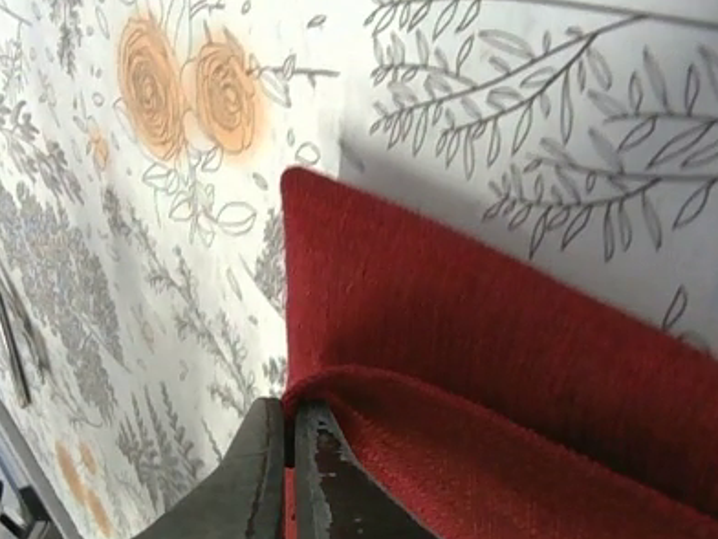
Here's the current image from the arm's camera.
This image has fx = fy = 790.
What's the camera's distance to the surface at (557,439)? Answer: 12.8 cm.
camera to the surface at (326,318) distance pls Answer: 16.0 cm.
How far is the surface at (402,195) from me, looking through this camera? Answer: 15.2 cm.
